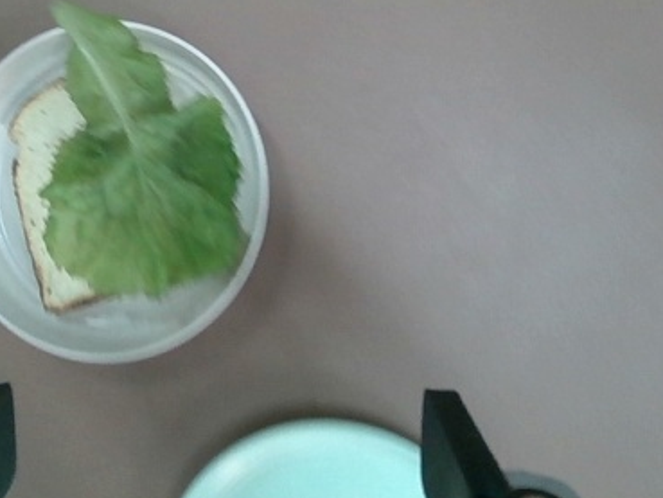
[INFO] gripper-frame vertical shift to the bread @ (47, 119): 0.050m up
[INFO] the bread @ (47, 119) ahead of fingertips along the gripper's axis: 0.264m
